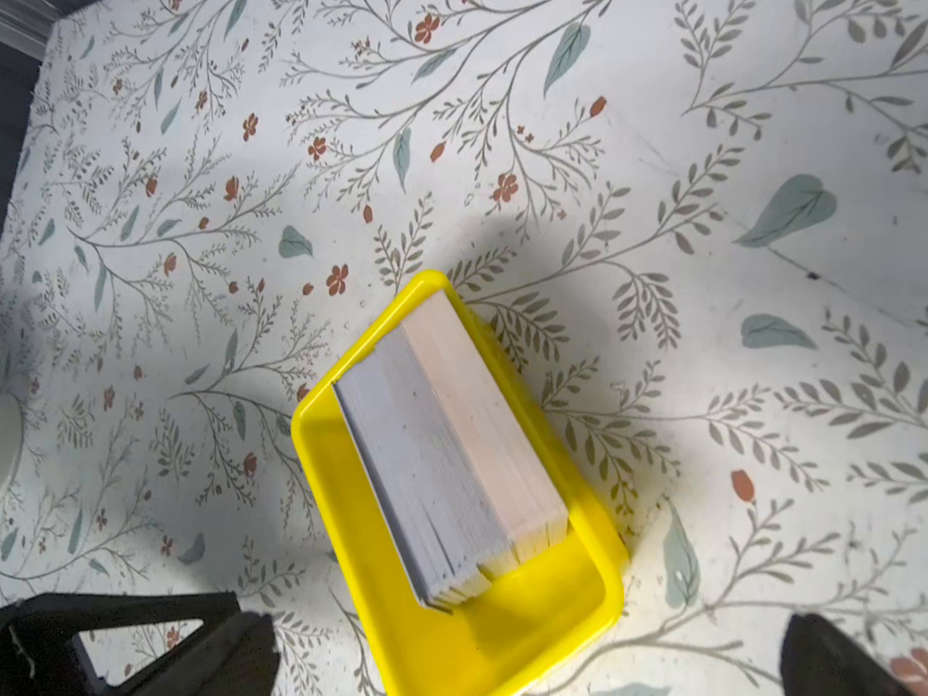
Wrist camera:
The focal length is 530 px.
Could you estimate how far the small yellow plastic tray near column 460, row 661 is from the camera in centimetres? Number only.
19.4
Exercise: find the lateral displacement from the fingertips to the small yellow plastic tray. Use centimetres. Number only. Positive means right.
-2.8
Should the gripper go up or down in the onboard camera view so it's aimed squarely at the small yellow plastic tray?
down
